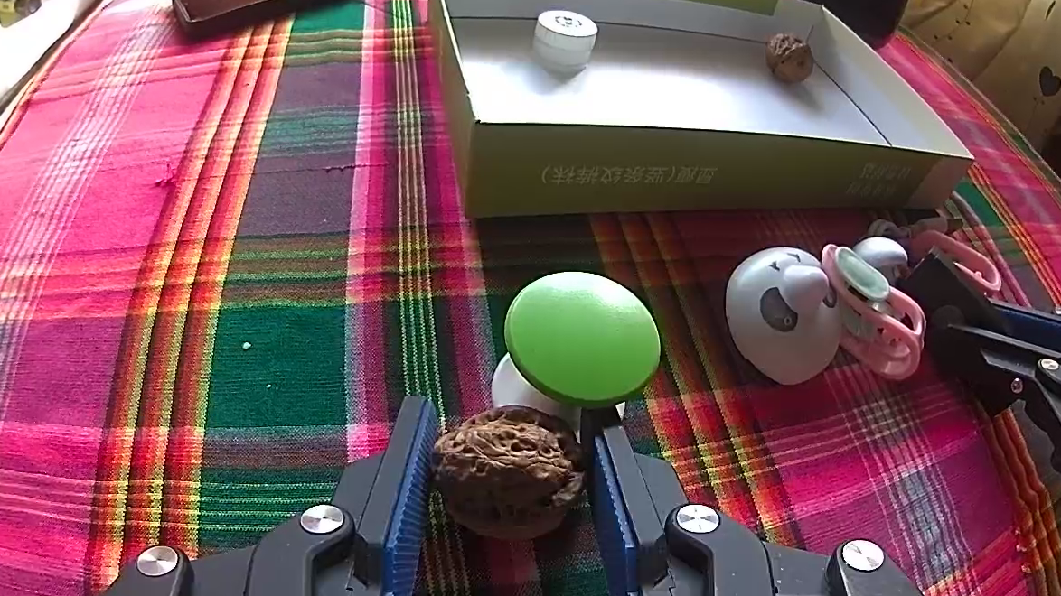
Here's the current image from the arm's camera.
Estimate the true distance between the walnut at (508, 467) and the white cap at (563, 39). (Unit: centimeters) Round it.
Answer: 19 centimeters
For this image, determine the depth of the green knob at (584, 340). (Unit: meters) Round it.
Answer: 0.11 meters
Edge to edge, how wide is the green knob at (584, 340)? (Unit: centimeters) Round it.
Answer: 3 centimeters
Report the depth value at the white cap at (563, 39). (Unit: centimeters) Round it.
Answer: 22 centimeters
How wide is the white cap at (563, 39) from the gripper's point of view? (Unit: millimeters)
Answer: 26 millimeters
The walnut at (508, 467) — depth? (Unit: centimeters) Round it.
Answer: 10 centimeters
